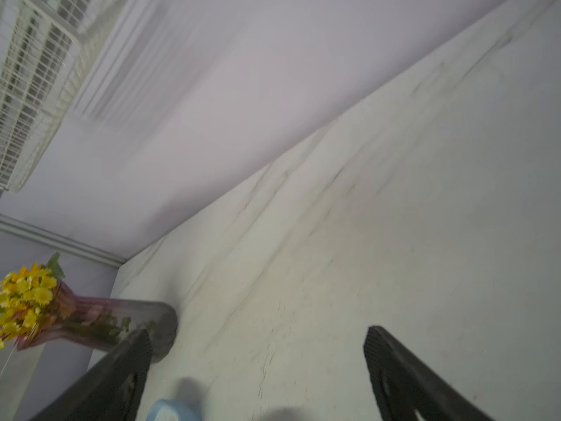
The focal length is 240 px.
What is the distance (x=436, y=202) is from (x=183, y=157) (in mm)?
444

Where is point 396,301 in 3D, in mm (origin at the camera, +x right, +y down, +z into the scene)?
(117, 87, 259)

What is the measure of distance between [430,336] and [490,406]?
50 mm

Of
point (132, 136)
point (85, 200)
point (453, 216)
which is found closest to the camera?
point (453, 216)

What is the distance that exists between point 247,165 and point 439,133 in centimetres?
33.9

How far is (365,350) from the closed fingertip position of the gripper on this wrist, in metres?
0.045

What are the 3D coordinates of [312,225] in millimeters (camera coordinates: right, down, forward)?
(46, 20, 363)

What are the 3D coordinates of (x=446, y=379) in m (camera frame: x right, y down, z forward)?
(0.136, 0.131, 0.215)

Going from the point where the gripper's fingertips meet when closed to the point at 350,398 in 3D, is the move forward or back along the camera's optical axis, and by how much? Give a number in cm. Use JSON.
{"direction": "forward", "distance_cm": 15.0}

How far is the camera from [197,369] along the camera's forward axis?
14.65 inches

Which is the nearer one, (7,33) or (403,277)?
(403,277)

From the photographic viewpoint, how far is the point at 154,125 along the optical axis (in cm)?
42.4

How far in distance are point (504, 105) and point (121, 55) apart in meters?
0.501

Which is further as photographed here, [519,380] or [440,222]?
[440,222]

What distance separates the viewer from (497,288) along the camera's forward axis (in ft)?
0.730

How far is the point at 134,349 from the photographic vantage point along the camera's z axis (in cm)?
8.0

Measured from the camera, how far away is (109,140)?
0.438 metres

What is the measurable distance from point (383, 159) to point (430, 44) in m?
0.189

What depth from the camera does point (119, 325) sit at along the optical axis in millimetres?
377

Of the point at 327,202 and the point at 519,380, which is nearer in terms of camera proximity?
the point at 519,380

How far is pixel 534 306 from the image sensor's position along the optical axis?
207 mm

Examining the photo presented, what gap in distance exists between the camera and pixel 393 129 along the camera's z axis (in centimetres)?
35.1

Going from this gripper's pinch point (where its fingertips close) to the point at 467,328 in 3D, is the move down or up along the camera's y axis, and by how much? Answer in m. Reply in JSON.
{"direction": "down", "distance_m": 0.045}

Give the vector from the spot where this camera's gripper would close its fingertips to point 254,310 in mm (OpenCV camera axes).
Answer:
(-32, 92, 262)

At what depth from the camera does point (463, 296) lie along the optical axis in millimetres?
232

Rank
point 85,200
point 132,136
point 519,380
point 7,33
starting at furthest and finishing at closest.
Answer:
point 85,200
point 132,136
point 7,33
point 519,380

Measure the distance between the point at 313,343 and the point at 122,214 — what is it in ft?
1.961
